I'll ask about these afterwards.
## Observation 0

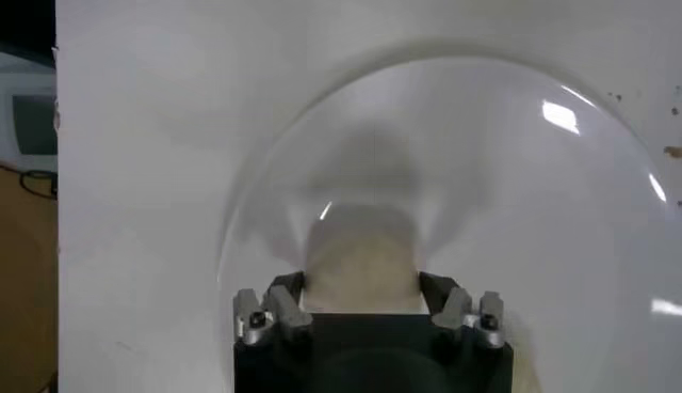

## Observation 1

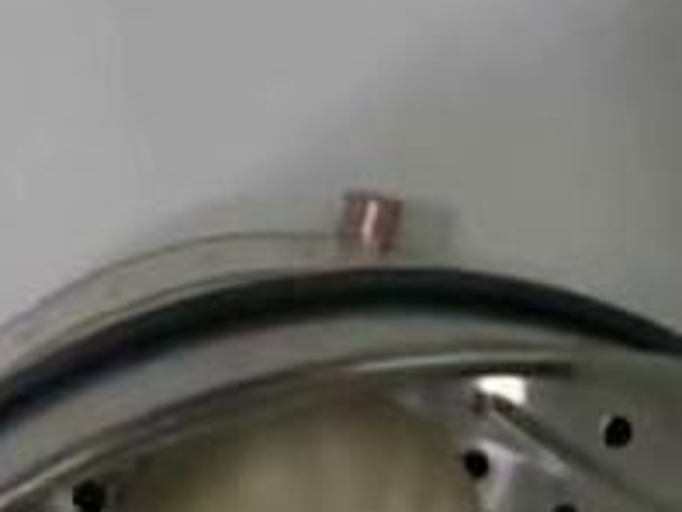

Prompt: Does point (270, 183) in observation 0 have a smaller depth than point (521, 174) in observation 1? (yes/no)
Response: Yes.

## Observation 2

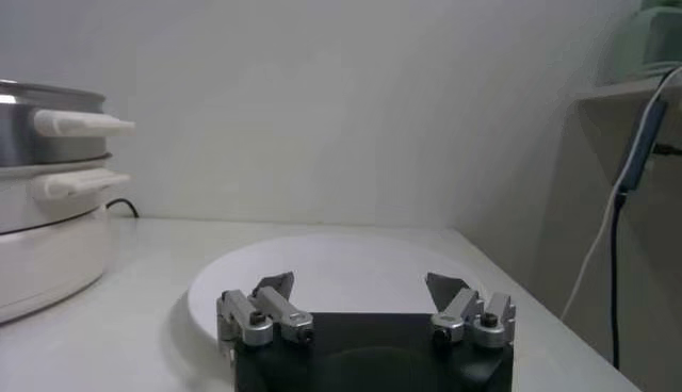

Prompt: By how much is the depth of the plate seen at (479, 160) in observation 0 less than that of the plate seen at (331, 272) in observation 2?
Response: 0.207 metres.

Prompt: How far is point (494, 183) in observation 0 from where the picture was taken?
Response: Approx. 0.249 metres.

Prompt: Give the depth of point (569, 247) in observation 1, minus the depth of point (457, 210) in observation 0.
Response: 0.158 metres.

